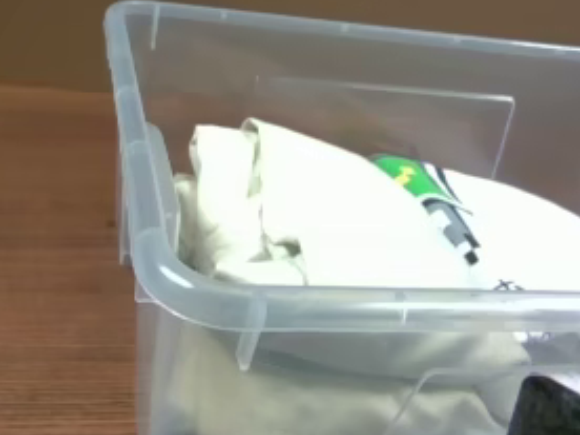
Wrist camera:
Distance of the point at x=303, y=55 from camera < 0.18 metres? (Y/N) N
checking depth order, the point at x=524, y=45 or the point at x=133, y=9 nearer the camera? point at x=133, y=9
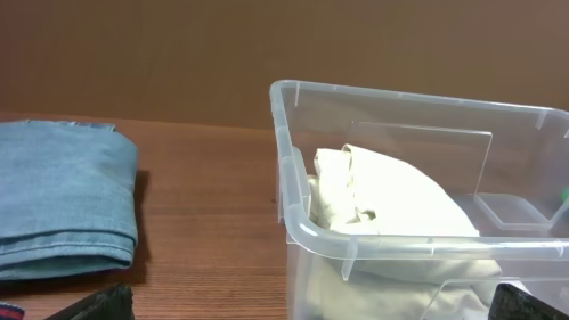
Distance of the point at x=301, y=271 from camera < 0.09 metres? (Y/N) N
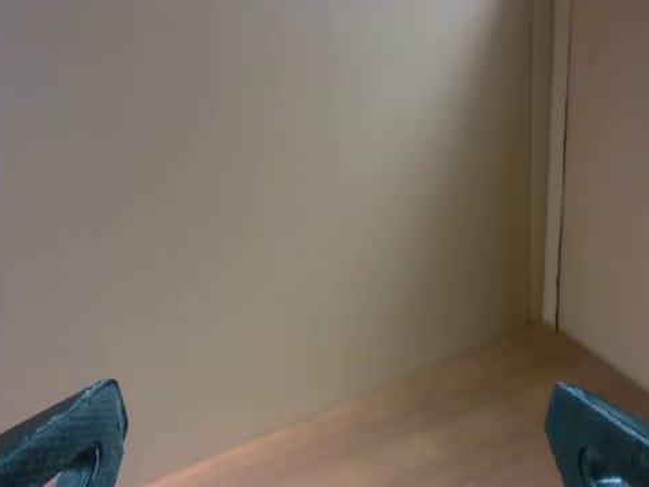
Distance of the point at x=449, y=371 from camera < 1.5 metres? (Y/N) Y
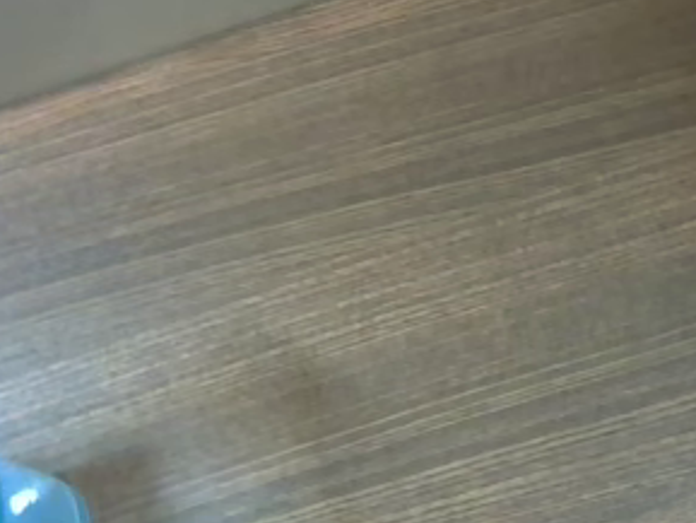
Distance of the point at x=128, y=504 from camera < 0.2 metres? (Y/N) N
